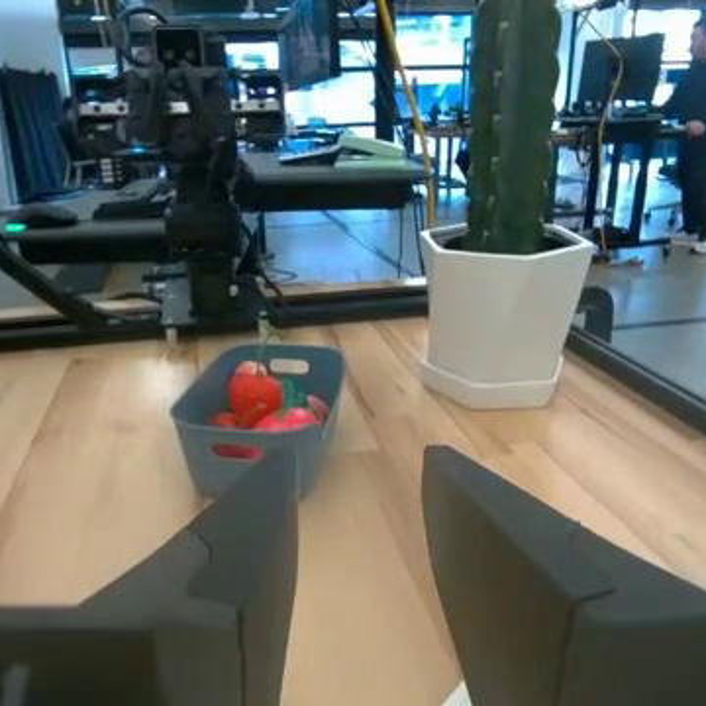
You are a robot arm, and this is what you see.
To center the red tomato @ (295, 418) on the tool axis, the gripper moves 2.1 cm left and 13.6 cm down.
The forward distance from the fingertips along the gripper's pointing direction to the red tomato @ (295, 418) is 29.7 cm.
